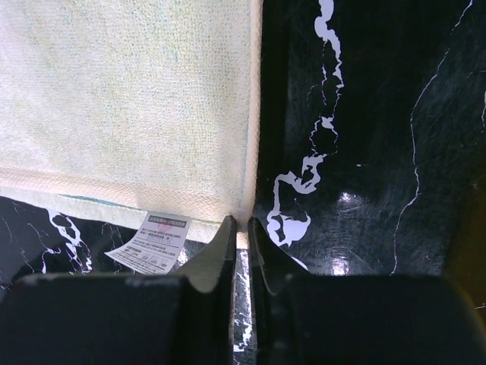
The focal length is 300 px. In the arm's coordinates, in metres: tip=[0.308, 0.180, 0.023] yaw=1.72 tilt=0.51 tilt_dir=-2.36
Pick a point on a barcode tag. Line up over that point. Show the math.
Barcode tag: pixel (153, 236)
Spot straight below the gripper: (245, 219)
Offset right in the image ≈ -0.055 m
Offset up in the image ≈ -0.019 m
Image right, in the arm's axes = (cos(yaw), sin(yaw)) = (cos(1.72), sin(1.72)) = (-0.149, 0.989)
Image up, in the arm's axes = (-sin(yaw), cos(yaw)) = (-0.989, -0.149)
Move = offset right · image right + offset up · image up = -0.055 · (-0.149, 0.989) + (-0.019) · (-0.989, -0.149) = (0.027, -0.052) m
Target = tip + move = (0.308, 0.180) + (0.027, -0.052) = (0.335, 0.128) m
Distance to move = √(0.027² + (-0.052)²) = 0.059 m
Lined up to begin with (within 0.02 m)? 0.059 ≥ 0.02, so no
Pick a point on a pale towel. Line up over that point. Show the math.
Pale towel: pixel (130, 98)
Spot straight below the gripper: (245, 219)
Offset right in the image ≈ -0.060 m
Offset up in the image ≈ 0.058 m
Image right, in the arm's axes = (cos(yaw), sin(yaw)) = (cos(1.72), sin(1.72)) = (-0.149, 0.989)
Image up, in the arm's axes = (-sin(yaw), cos(yaw)) = (-0.989, -0.149)
Move = offset right · image right + offset up · image up = -0.060 · (-0.149, 0.989) + 0.058 · (-0.989, -0.149) = (-0.048, -0.068) m
Target = tip + move = (0.308, 0.180) + (-0.048, -0.068) = (0.260, 0.112) m
Distance to move = √((-0.048)² + (-0.068)²) = 0.083 m
Lined up to begin with (within 0.02 m)? 0.083 ≥ 0.02, so no
